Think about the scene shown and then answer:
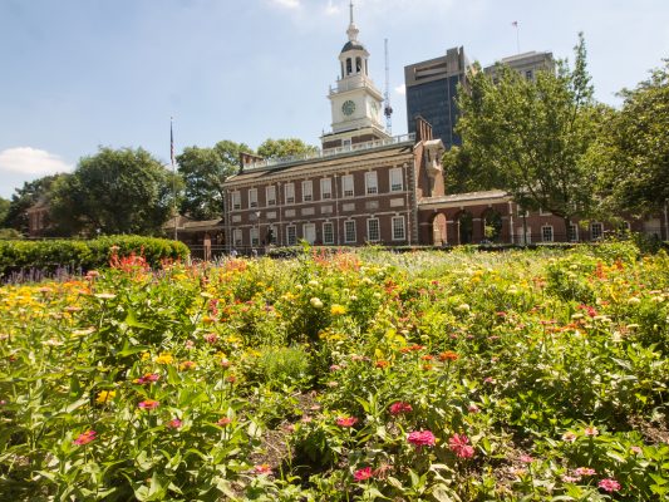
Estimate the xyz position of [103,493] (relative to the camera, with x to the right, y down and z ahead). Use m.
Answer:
(-0.92, 0.97, 1.74)

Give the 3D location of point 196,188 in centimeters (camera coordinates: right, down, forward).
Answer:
(-1721, -779, 5397)

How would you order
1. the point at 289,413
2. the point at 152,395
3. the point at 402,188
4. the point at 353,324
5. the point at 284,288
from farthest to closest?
1. the point at 402,188
2. the point at 284,288
3. the point at 353,324
4. the point at 289,413
5. the point at 152,395

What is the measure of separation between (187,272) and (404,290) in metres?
3.24

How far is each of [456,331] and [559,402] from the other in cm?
132

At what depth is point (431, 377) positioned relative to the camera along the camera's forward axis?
2806mm

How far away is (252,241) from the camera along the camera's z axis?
41356 millimetres

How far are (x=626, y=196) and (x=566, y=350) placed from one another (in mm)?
15795

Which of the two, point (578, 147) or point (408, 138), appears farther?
point (408, 138)

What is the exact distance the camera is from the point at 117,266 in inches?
173

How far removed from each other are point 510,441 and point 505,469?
29 centimetres

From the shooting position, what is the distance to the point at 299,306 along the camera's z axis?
16.6ft

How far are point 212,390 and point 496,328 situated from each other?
281 cm

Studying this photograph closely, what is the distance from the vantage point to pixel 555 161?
1930 centimetres

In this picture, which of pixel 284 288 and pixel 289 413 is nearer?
pixel 289 413

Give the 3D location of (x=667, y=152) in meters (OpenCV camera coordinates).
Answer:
(10.73, -3.18, 13.40)

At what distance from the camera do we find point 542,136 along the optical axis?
1937 centimetres

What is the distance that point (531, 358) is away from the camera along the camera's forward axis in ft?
10.5

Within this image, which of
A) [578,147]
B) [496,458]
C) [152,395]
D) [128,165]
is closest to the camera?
[152,395]

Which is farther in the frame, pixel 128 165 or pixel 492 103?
pixel 128 165

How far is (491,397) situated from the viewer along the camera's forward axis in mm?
3076

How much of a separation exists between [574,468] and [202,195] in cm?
5526

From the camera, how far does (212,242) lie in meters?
48.5
